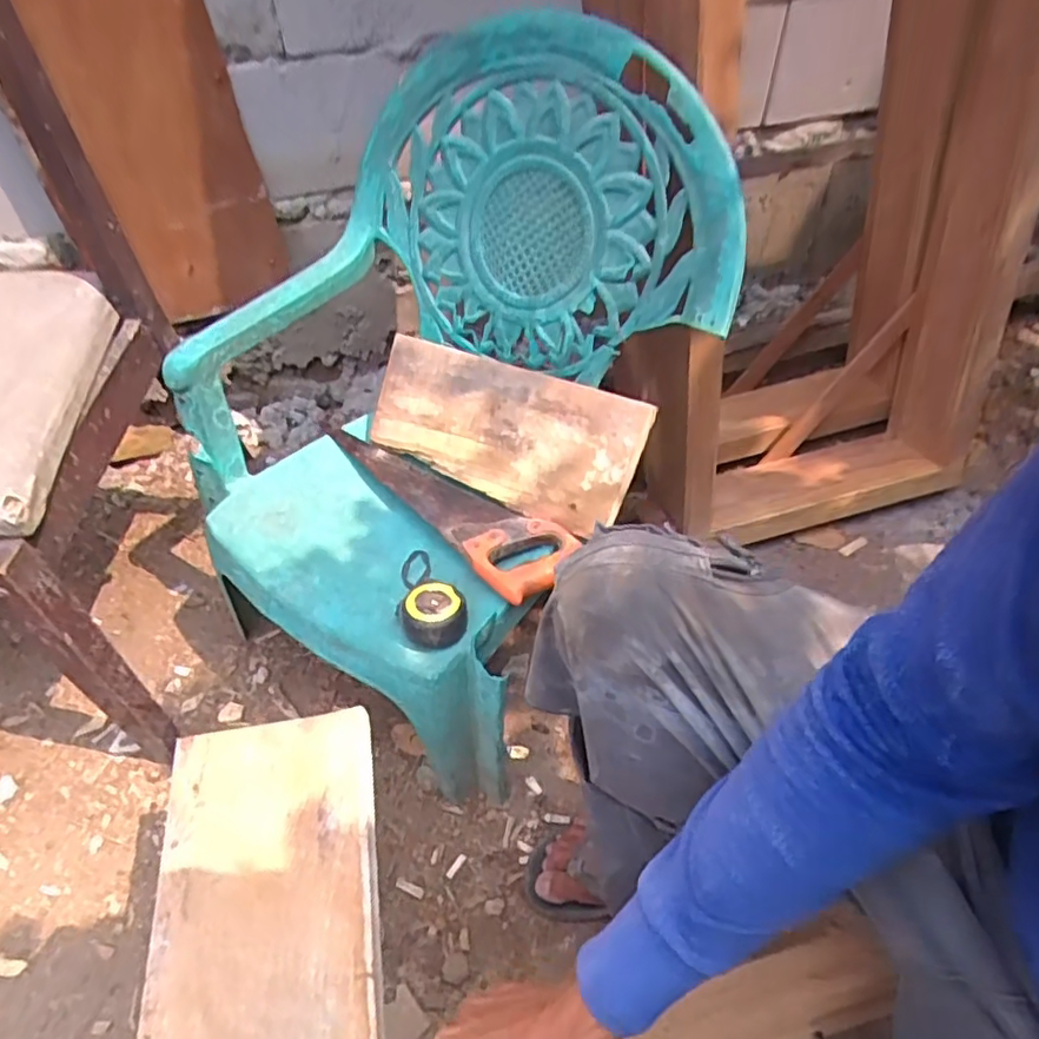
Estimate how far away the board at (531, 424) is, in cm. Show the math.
Edges: (376, 401), (634, 478)
True size: about 34.4 cm
Size in pixels = sqrt((634 - 376)^2 + (478 - 401)^2) = 269 px
Focal length: about 730 px
Depth = focal length * true size / size in pixels = 730 * 34.4 / 269 = 93.4 cm
